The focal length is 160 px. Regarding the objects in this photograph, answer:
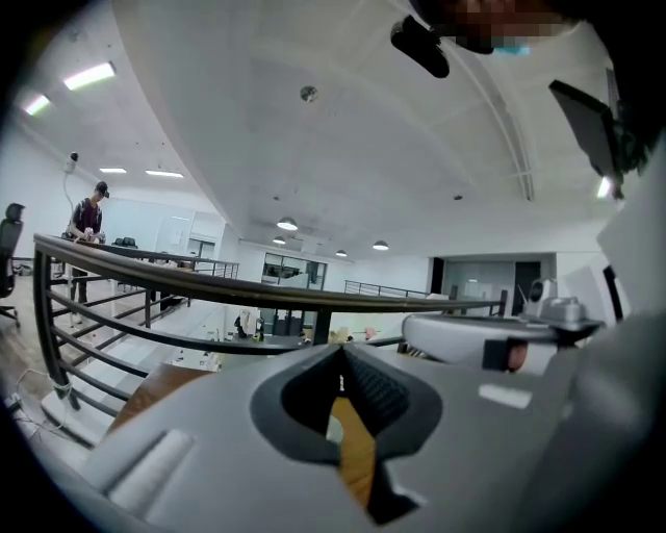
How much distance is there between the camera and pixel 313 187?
3.92m

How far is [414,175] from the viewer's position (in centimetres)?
298.4

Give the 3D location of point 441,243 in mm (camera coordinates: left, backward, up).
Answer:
(-3328, -4371, 739)

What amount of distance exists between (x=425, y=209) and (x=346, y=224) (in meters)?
2.91

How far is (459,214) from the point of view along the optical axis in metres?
3.84

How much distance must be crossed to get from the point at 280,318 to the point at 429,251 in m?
6.65

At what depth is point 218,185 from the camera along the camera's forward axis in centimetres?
214.6

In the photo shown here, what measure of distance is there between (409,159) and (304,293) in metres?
3.38

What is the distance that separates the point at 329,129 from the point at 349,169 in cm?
108.5

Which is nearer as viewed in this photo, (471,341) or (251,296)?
(471,341)

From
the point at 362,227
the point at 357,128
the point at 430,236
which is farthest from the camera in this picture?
the point at 362,227

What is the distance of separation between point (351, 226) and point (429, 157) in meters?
3.94

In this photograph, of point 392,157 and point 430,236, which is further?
point 430,236

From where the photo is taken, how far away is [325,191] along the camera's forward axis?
405.7 cm

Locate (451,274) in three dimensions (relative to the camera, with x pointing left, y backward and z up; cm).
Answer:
(-445.1, -527.8, -29.9)

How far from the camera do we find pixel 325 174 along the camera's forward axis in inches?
132.82

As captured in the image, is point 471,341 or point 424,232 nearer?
point 471,341

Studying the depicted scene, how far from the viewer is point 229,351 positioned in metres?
0.44

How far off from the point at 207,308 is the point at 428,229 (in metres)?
6.46

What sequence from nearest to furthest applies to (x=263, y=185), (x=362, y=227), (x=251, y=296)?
1. (x=251, y=296)
2. (x=263, y=185)
3. (x=362, y=227)

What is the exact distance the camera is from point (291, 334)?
661.2cm

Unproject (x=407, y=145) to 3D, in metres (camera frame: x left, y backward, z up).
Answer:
(-1.269, -2.235, 2.151)

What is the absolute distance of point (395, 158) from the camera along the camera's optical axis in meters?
2.63
